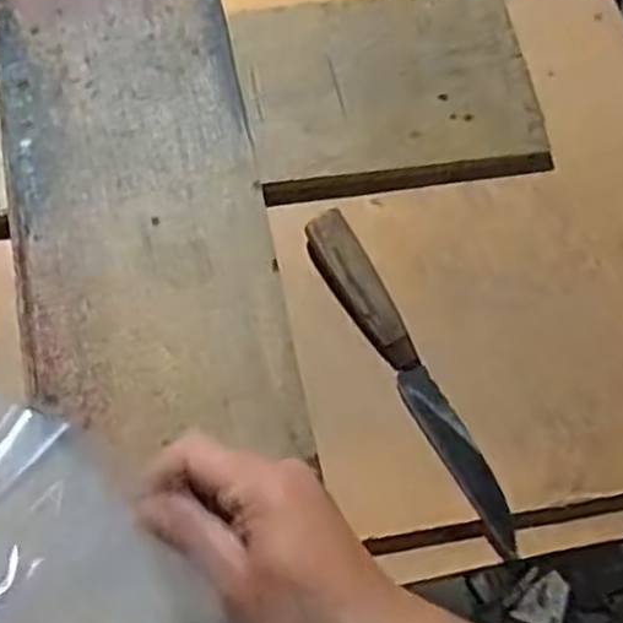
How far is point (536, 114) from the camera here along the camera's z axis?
67.2 cm

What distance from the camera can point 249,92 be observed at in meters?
0.615

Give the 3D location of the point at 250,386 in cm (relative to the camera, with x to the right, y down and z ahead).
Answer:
(-4.2, 4.8, 54.3)

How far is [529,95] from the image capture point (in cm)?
67.7

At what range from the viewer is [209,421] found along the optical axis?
1.744ft

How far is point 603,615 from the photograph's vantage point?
1.421 m

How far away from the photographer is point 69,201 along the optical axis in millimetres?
543

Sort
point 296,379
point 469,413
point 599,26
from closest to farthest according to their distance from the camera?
point 296,379
point 469,413
point 599,26

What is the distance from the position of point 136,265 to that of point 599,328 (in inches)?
13.43

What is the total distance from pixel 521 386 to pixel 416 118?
0.702ft

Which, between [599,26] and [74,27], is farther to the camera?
[599,26]

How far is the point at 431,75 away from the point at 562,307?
203 millimetres

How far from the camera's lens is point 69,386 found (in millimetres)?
519

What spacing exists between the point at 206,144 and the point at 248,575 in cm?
31.4

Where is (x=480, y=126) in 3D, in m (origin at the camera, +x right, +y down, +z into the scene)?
(0.130, -0.148, 0.652)

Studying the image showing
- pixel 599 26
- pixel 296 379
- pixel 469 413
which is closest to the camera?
pixel 296 379

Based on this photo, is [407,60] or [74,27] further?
[407,60]

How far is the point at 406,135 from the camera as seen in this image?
63.7 centimetres

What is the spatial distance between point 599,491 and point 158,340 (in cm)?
31.9

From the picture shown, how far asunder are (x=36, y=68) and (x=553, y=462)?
1.525 ft

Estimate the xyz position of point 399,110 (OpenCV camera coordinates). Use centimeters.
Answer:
(6.7, -15.9, 63.9)

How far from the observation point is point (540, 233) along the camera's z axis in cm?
66.3
